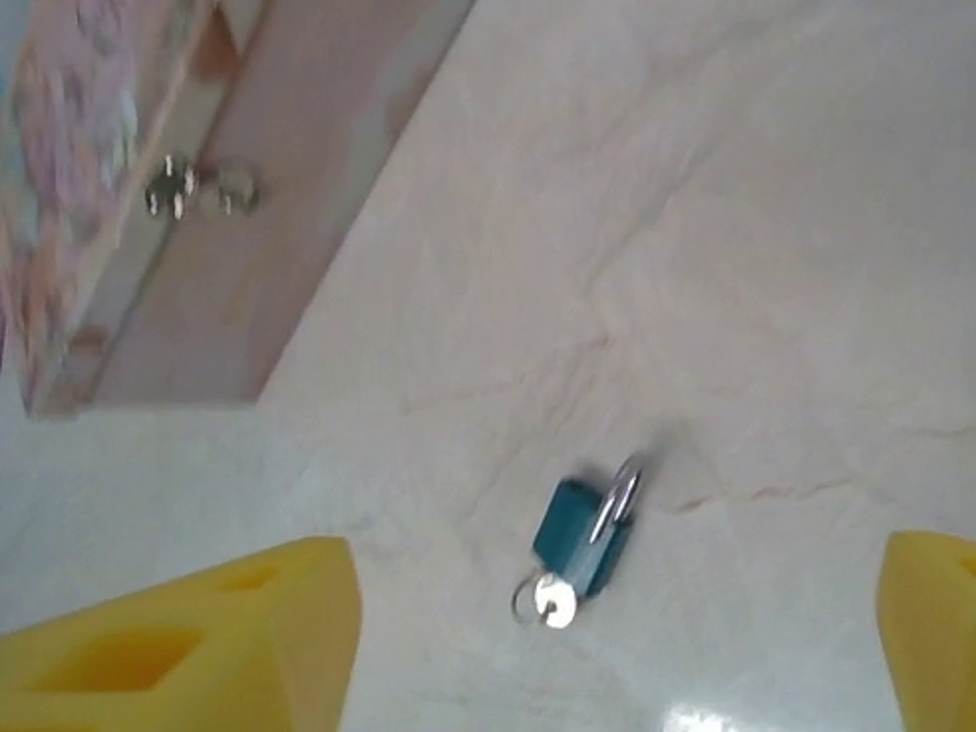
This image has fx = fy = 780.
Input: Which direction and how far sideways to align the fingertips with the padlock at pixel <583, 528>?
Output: Left 0.7 centimeters
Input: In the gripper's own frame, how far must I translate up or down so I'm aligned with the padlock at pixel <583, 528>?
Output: Down 8.6 centimeters
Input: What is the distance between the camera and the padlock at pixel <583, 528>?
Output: Approximately 21.9 centimeters
